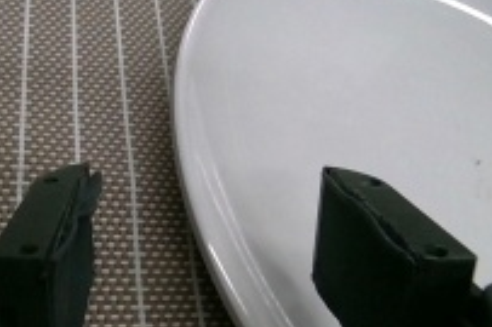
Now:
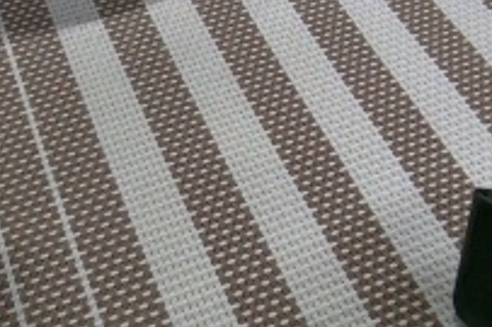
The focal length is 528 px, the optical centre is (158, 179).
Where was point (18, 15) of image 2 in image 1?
out of view
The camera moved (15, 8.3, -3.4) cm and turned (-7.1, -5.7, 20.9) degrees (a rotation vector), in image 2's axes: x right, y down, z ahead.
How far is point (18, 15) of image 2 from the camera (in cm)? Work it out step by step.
Same point in image 1: out of view, so can't triangulate
Estimated depth ≈ 12.9 cm
